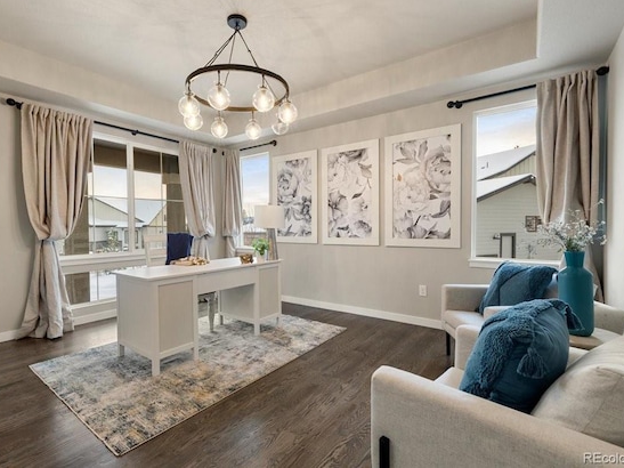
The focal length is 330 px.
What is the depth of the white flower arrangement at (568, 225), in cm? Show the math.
Edges: (537, 242), (605, 220)
True size ~ 41.9 cm
Apparent size = sqrt((605 - 537)**2 + (242 - 220)**2) = 71 px
Distance from the camera = focal length * true size / apparent size = 330 * 41.9 / 71 = 194.7 cm
